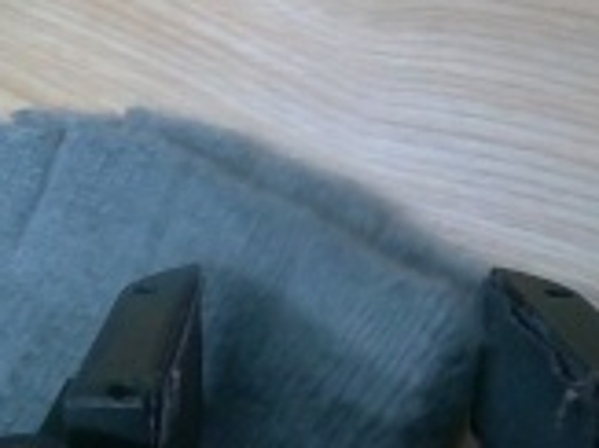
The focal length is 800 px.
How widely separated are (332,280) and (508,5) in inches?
2.43

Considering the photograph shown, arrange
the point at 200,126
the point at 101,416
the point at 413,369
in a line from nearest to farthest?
the point at 101,416
the point at 413,369
the point at 200,126

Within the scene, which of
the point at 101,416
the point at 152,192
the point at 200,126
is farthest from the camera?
the point at 200,126

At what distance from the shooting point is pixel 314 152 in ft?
0.434

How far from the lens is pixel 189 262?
0.107m

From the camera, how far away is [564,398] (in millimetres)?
74

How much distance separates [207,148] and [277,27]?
26 mm

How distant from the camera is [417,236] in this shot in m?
0.122

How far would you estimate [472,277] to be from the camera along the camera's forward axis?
0.117 meters

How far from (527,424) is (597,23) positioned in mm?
72

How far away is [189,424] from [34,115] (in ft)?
0.261

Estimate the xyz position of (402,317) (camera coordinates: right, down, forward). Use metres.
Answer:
(0.012, 0.011, 0.093)

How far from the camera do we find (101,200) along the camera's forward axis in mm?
118

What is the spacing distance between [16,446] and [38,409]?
3.9cm

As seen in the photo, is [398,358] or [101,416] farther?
[398,358]

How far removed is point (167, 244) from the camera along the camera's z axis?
0.361 feet

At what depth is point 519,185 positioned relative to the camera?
0.121m

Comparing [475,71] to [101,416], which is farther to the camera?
[475,71]

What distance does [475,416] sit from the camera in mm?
92

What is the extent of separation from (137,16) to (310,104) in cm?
4.2

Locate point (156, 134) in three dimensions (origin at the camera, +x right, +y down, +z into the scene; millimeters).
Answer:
(-22, -14, 126)

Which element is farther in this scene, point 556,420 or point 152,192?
point 152,192

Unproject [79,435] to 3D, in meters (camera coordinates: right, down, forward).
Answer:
(-0.019, 0.019, 0.068)
